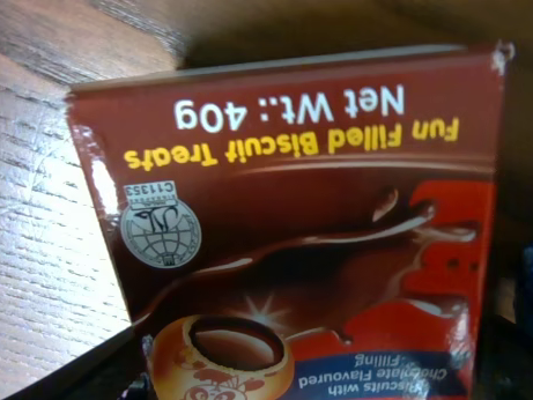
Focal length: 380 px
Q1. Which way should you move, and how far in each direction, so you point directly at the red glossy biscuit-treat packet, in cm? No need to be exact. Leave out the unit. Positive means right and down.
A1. +0, -5

